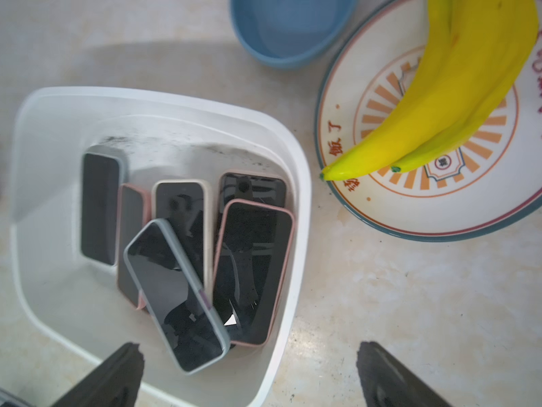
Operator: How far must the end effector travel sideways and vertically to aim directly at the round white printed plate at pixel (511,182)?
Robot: 0.215 m to the right / 0.025 m up
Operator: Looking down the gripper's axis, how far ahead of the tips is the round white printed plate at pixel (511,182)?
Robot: 0.119 m
